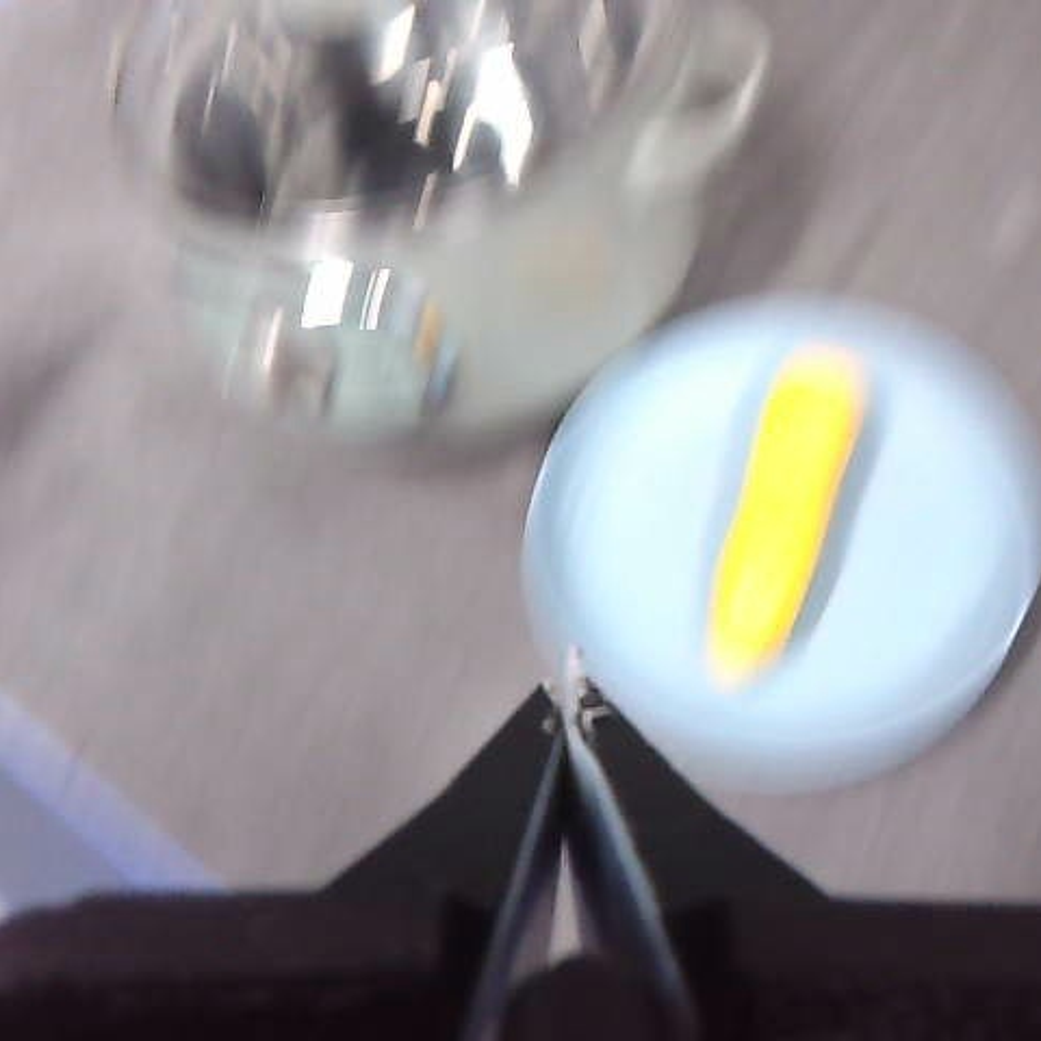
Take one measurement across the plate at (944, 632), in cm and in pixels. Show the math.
Actual span: about 20.4 cm
Edge pixels: (601, 375), (982, 693)
Span in pixels = sqrt((982 - 601)^2 + (693 - 375)^2) = 496 px
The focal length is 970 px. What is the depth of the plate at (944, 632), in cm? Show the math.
Distance = focal length * actual span / span in pixels = 970 * 20.4 / 496 = 39.9 cm
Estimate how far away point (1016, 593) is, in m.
0.362
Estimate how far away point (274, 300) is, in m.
0.369
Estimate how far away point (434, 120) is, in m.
0.499
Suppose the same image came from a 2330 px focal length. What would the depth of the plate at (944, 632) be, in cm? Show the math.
Distance = focal length * actual span / span in pixels = 2330 * 20.4 / 496 = 95.8 cm
